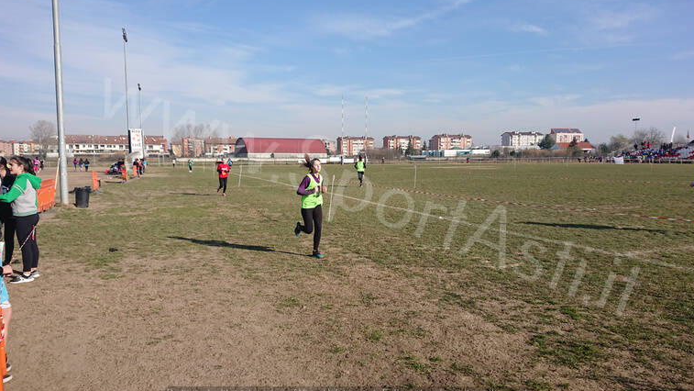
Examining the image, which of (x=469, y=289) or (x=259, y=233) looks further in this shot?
(x=259, y=233)

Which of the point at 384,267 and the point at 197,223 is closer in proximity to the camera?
the point at 384,267

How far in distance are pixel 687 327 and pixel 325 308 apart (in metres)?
4.36

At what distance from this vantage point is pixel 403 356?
428 cm

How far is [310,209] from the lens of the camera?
8.36m

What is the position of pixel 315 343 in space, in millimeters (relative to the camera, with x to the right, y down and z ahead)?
(-342, 1631, 4580)

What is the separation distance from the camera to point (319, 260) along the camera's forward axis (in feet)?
27.1

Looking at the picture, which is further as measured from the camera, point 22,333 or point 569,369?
point 22,333

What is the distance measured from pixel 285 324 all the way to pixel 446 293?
2.53 meters

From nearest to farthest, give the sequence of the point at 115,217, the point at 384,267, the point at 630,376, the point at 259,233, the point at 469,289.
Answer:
the point at 630,376
the point at 469,289
the point at 384,267
the point at 259,233
the point at 115,217

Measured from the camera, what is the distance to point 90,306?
5.72 metres

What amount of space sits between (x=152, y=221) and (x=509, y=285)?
35.5 feet

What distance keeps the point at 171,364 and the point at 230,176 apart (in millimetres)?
34984

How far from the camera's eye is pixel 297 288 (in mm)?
6507

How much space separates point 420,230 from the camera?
1126 cm

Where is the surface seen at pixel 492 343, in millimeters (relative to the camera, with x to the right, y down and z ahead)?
(1605, 1631, 4568)

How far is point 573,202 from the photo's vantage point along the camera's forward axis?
17.3 m

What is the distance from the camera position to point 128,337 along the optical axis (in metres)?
4.74

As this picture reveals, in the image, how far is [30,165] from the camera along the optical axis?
670 centimetres

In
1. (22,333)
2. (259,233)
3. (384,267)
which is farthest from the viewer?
(259,233)

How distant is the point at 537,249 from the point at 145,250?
854cm

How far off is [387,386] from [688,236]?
1035cm

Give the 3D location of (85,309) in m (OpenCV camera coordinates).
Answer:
(-3.49, 1.53, 5.58)
